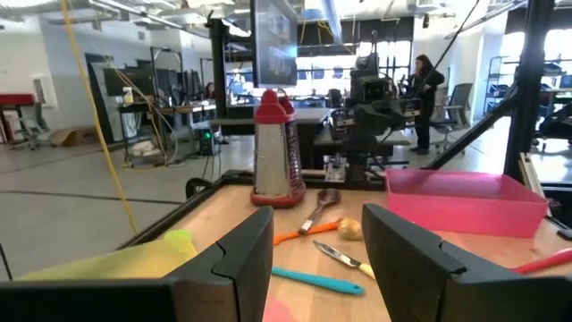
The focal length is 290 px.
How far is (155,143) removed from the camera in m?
4.996

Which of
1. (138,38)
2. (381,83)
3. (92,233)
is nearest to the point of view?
(381,83)

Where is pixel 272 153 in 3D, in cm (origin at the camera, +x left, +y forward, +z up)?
(3.5, 62.6, 2.2)

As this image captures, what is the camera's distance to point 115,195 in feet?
10.757

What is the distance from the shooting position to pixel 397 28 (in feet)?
16.156

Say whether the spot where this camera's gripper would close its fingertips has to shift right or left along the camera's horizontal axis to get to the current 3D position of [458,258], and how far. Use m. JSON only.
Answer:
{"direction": "right", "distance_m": 0.028}

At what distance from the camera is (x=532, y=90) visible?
61.7cm

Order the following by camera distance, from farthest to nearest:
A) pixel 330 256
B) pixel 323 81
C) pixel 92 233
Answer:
pixel 323 81
pixel 92 233
pixel 330 256

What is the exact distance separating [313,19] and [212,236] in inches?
199.52

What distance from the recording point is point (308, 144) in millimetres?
1119

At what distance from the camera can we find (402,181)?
68.5 centimetres

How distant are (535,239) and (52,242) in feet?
9.648

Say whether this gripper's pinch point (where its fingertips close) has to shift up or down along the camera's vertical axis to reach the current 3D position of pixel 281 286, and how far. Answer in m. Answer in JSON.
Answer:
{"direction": "down", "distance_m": 0.146}

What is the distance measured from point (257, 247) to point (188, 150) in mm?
5275

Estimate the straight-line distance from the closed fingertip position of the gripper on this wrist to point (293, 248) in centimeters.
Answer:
39.1

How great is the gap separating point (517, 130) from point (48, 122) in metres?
7.268

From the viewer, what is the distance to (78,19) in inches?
194.59

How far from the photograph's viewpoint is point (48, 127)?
570.6 cm

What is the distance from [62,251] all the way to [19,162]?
4.070 meters

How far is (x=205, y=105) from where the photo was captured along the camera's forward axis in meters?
5.142

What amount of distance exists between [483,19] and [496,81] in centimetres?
100.9

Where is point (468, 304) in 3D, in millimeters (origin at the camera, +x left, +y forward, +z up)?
(-33, 52, -26)

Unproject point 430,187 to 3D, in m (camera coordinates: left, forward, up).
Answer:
(-0.328, 0.665, -0.054)

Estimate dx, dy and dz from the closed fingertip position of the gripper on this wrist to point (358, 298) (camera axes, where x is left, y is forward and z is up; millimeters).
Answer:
(-78, 251, -149)

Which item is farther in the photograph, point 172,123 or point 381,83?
point 172,123

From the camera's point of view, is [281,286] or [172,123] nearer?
[281,286]

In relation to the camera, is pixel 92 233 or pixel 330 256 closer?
pixel 330 256
